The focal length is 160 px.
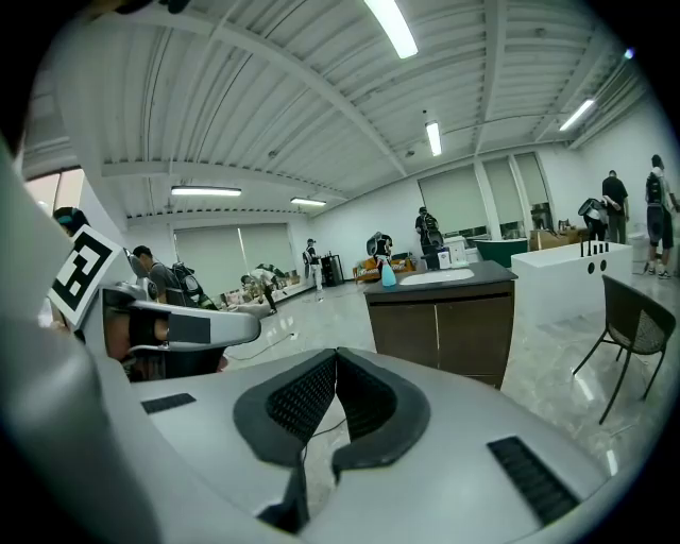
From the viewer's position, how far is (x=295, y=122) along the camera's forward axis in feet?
5.41

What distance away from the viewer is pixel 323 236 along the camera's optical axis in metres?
5.80

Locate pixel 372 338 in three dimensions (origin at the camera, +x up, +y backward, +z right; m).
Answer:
(-0.788, -1.752, 0.394)

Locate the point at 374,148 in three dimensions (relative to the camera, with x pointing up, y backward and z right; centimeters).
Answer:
(235.6, -262.3, 69.9)

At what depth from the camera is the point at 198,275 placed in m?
3.19

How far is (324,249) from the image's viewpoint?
5876 millimetres

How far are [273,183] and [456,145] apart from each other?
4081 millimetres

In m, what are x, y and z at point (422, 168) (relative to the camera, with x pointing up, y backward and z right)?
(2.607, -3.429, 2.149)

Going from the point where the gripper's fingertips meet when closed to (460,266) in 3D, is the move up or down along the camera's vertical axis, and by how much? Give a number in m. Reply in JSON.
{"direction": "up", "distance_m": 0.081}

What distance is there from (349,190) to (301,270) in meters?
3.08

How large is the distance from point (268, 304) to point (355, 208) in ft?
12.55

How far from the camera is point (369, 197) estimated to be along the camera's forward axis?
15.248ft

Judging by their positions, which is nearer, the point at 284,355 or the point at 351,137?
the point at 284,355

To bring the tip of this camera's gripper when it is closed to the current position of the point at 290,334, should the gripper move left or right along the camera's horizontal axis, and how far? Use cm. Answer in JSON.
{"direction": "left", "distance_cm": 72.8}

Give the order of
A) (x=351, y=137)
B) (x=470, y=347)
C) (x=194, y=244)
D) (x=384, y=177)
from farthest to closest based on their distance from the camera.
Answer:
(x=384, y=177) > (x=194, y=244) > (x=351, y=137) > (x=470, y=347)

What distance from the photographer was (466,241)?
11.149ft

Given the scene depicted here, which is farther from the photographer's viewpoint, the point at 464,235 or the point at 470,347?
the point at 464,235

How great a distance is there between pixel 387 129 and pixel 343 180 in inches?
73.51

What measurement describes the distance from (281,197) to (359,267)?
298.9cm

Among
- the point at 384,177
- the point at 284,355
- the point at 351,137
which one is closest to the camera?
the point at 284,355

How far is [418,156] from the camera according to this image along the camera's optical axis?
122.15 inches

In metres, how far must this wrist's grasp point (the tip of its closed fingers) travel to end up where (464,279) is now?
0.85

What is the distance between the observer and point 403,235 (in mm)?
4339

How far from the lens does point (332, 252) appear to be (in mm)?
5731

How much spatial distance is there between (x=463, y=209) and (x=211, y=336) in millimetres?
4919

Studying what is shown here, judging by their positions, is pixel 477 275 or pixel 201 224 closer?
pixel 477 275

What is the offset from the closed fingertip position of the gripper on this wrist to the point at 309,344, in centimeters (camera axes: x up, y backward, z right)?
(-88.6, -179.3, -35.2)
